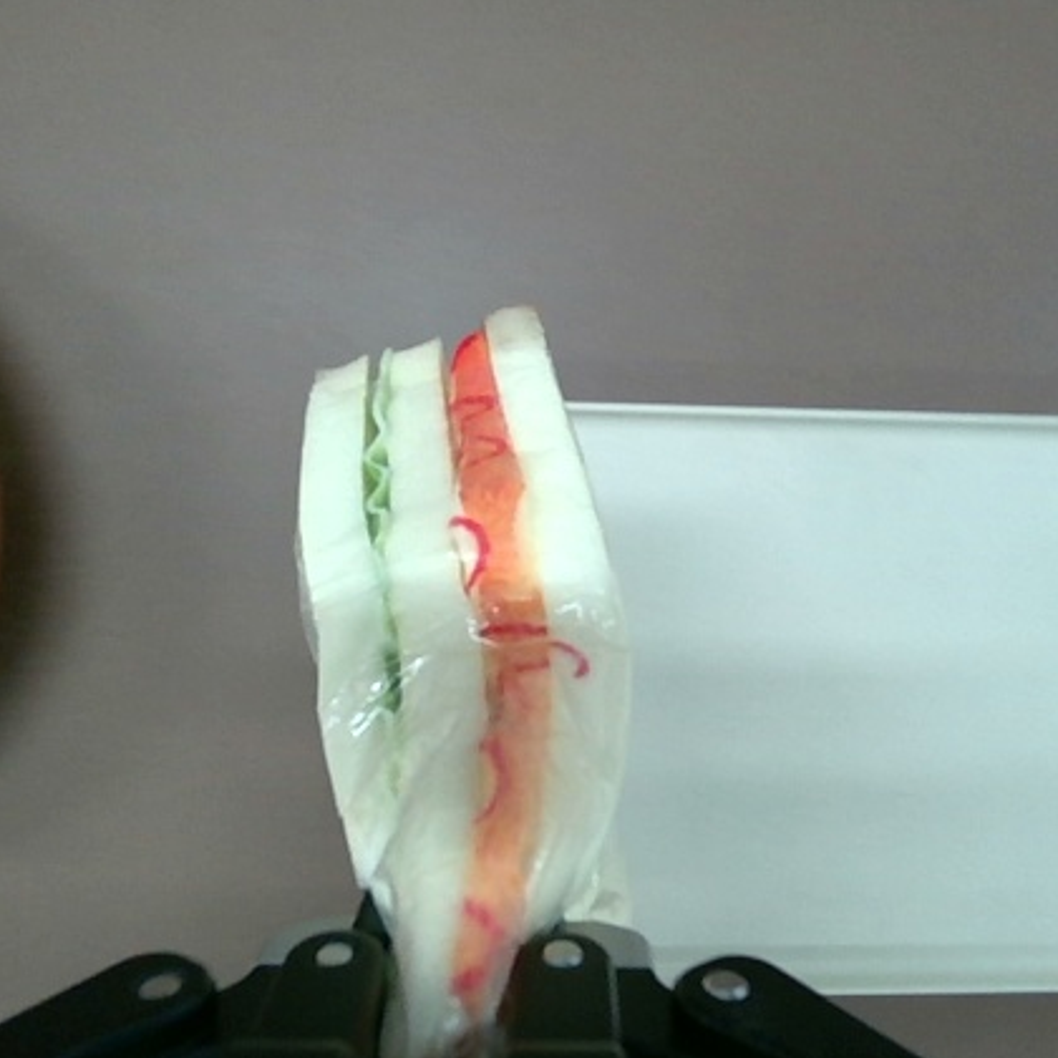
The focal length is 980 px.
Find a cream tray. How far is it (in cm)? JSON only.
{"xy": [923, 701], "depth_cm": 44.1}
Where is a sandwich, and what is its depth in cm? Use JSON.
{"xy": [464, 701], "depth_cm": 13.8}
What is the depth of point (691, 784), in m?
0.439
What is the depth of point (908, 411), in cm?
42.7
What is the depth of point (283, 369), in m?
0.412
